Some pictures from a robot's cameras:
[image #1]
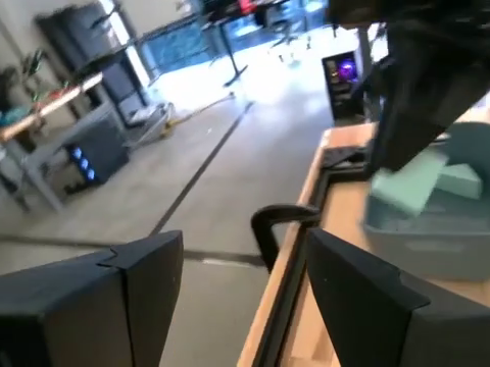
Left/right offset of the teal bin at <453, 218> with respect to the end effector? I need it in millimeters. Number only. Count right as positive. 281
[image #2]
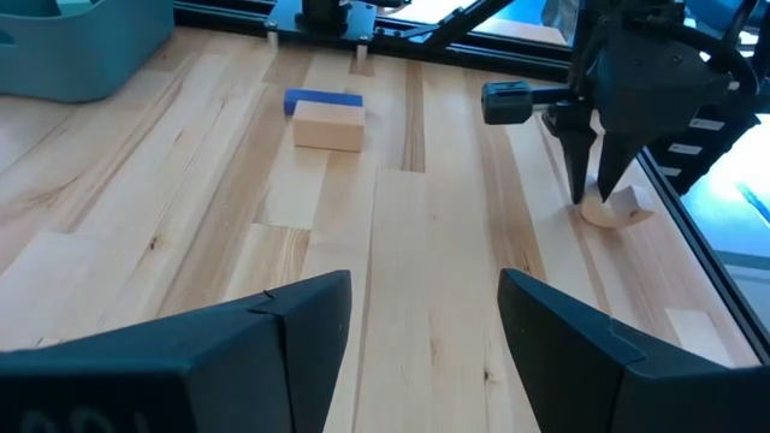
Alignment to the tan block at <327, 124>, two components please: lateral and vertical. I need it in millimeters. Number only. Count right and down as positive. -64, -18
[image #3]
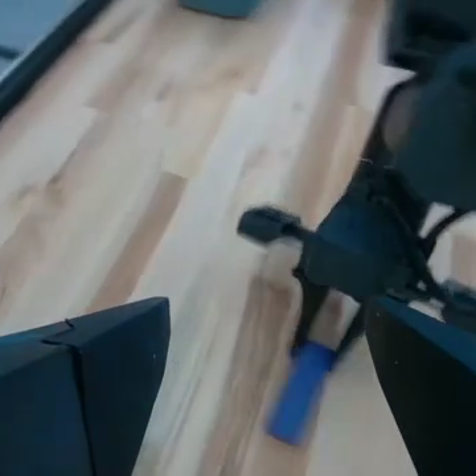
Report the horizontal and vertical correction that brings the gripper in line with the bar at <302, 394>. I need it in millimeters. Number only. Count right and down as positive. 44, 163
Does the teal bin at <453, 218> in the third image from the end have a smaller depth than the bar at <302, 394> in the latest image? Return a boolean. false
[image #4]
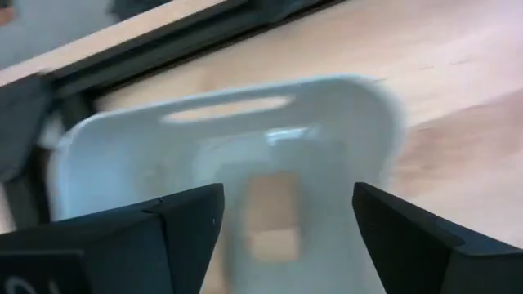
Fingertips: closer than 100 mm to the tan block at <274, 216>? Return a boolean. true
